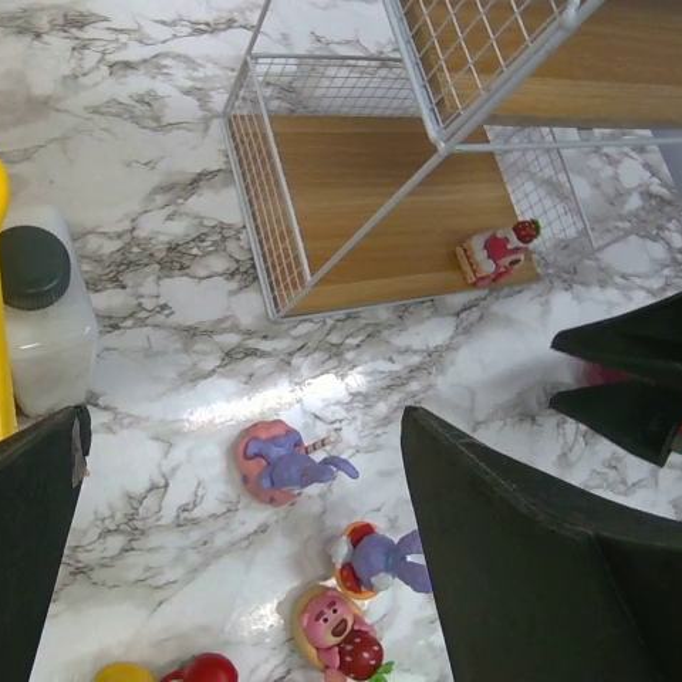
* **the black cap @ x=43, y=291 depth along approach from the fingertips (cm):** 9
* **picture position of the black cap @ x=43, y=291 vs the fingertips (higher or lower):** higher
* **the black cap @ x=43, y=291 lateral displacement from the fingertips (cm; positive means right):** -9
